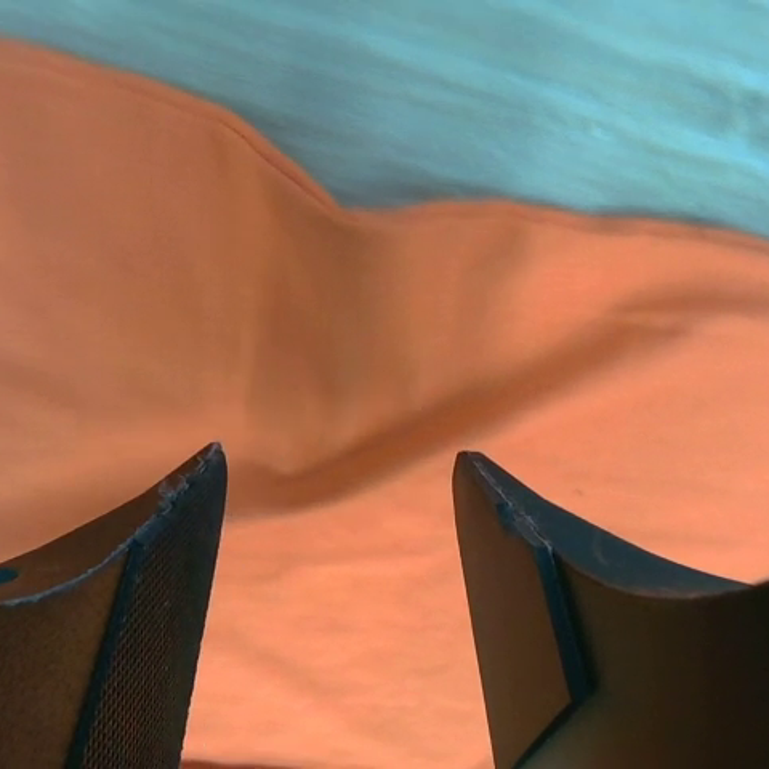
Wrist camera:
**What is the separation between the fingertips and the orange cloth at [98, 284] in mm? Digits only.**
73

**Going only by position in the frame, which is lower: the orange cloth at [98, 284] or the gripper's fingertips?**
the gripper's fingertips

